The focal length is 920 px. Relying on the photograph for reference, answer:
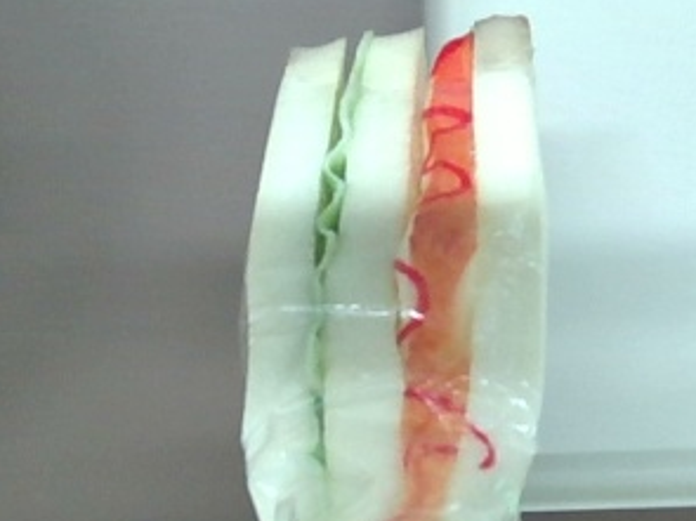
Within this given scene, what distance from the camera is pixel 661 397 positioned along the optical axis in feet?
1.079

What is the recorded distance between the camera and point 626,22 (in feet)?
0.999

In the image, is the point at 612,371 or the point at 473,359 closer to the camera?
the point at 473,359

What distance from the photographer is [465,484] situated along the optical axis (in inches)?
4.95

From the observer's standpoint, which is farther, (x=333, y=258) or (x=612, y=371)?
(x=612, y=371)

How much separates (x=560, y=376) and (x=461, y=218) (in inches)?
7.92

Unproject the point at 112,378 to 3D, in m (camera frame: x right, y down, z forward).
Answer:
(-0.083, 0.042, 0.338)

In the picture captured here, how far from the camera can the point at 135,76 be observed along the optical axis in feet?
1.041

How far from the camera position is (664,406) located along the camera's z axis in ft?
1.082

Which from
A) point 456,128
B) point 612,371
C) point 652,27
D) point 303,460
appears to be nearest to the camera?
point 303,460

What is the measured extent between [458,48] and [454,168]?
3.4 centimetres

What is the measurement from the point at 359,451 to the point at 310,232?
3.7 cm

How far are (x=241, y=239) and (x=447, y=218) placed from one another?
0.191 m

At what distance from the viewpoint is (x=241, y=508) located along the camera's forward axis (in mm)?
347

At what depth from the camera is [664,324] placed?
1.062ft

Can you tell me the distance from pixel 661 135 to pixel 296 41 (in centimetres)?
13.0

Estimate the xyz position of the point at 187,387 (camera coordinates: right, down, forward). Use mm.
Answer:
(-57, 46, 338)

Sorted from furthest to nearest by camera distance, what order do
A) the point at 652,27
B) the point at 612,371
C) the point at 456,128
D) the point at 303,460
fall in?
the point at 612,371 > the point at 652,27 > the point at 456,128 > the point at 303,460

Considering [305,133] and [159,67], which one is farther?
[159,67]

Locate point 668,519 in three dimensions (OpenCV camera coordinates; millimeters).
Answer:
(124, 100, 340)

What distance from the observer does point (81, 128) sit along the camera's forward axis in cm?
32.1

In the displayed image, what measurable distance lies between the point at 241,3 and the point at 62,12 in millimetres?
58

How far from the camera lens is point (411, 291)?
139 millimetres
